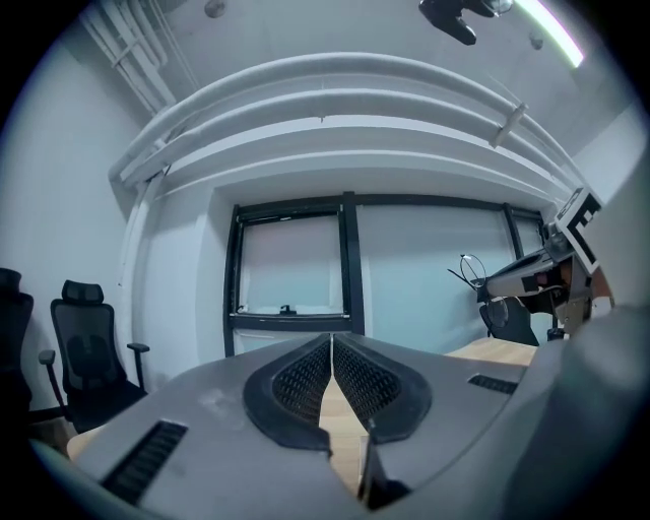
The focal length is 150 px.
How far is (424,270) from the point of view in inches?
38.39

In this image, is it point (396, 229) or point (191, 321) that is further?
point (396, 229)

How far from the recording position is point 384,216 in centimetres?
106.9

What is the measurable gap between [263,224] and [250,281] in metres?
0.435

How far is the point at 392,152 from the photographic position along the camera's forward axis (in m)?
0.829

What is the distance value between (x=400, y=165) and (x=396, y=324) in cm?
100.8

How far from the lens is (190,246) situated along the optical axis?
76.3cm

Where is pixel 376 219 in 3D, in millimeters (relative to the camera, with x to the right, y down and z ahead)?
(358, -290, 1068)

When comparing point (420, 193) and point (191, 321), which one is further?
point (420, 193)

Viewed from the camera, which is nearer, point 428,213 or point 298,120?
point 298,120

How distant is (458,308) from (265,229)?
1.561 m

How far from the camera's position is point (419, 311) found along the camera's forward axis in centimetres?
92.5

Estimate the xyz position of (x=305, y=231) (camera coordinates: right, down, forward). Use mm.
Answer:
(-155, -202, 1067)

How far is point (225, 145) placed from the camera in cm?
76.9

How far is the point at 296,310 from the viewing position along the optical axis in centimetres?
98.2

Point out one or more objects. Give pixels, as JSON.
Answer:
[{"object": "glasses", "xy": [469, 269]}]

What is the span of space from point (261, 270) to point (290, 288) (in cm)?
25.7

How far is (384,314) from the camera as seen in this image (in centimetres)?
93.9
